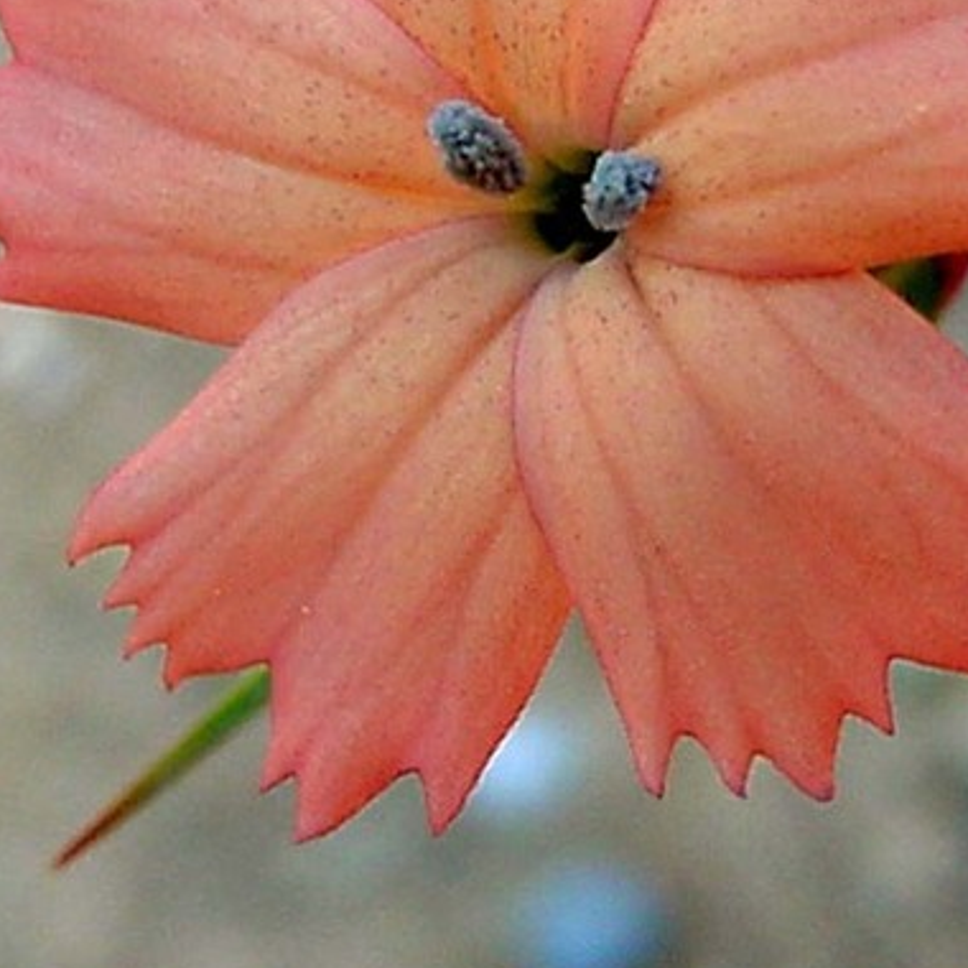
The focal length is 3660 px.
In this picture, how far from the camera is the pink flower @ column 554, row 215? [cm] 7.4 cm
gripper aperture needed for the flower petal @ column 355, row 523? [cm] 0.9 cm
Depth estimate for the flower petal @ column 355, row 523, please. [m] 0.071 m
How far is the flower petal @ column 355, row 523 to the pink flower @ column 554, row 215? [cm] 0.8 cm
